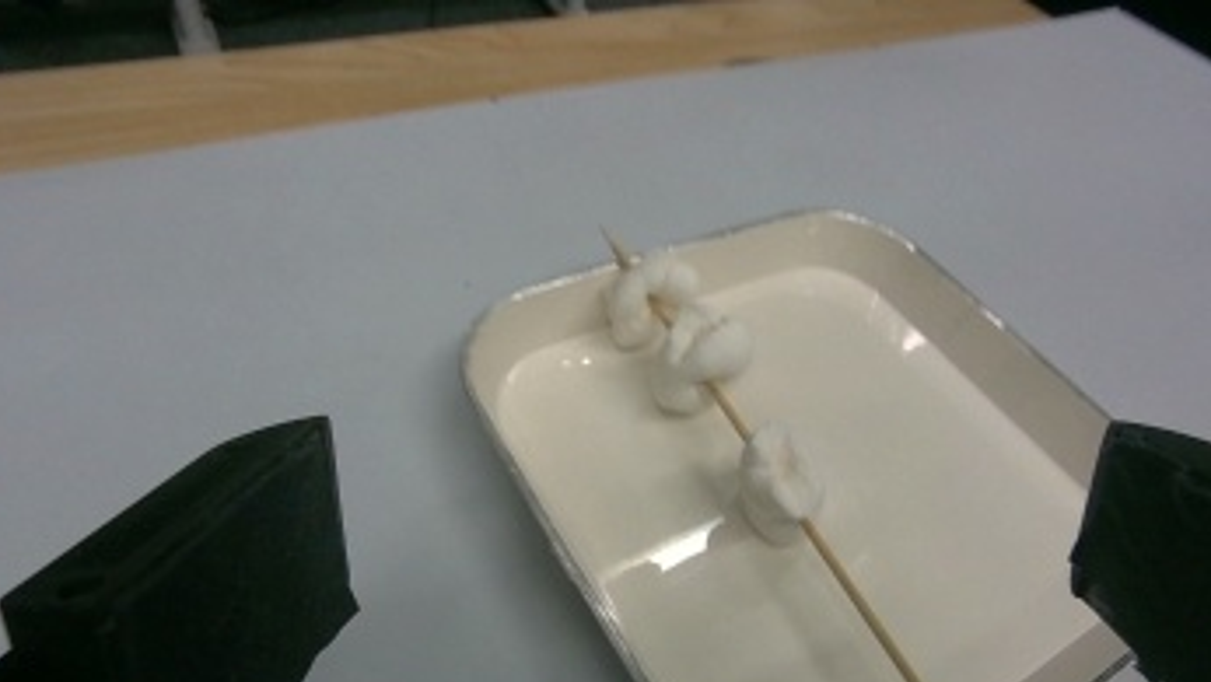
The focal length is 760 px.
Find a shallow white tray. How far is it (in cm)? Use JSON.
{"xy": [943, 424], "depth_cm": 21.8}
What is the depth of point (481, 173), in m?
0.264
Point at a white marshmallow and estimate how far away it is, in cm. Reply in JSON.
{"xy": [782, 494], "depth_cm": 17.5}
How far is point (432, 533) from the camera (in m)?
0.176
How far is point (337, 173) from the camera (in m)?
0.253
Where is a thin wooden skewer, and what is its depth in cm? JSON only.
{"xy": [666, 316], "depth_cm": 21.1}
